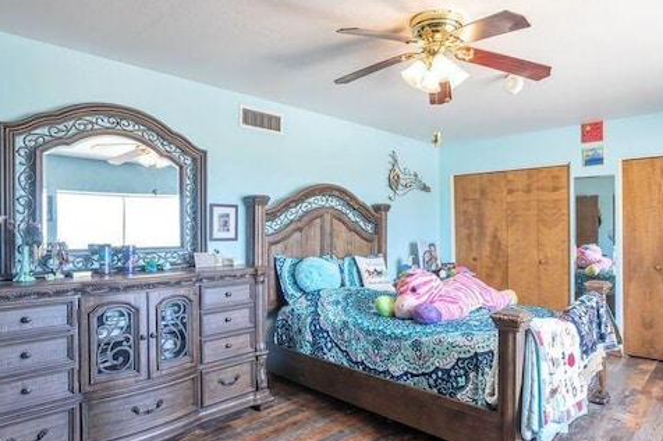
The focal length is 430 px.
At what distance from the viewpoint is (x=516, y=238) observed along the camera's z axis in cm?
485

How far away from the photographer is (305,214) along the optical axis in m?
4.06

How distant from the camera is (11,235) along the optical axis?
261 cm

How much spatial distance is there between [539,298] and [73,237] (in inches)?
174

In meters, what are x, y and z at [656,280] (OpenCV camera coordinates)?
(3.17, 0.58, 3.90)

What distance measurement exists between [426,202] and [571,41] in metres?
3.15

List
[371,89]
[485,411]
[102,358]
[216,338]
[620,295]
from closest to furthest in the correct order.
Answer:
1. [485,411]
2. [102,358]
3. [216,338]
4. [371,89]
5. [620,295]

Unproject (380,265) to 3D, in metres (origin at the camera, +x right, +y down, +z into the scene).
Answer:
(0.50, 0.45, 4.23)

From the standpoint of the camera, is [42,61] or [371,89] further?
[371,89]

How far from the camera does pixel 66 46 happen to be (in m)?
2.86

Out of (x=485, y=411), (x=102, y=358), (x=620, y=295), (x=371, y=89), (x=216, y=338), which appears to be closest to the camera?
(x=485, y=411)

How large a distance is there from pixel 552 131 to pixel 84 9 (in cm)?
430

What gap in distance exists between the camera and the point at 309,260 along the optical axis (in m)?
3.77

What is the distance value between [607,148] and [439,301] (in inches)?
111

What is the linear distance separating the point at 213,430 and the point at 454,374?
160 cm

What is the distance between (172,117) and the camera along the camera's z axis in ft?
10.9

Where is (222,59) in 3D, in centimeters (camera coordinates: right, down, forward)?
(-71, -106, 297)

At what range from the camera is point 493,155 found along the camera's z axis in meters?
5.06

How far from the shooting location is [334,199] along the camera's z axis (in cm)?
433

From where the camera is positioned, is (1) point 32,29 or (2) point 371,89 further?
(2) point 371,89

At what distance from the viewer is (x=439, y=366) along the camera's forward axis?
2338mm

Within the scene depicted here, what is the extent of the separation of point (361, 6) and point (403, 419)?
2.33 metres

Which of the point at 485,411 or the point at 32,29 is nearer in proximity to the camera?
the point at 485,411
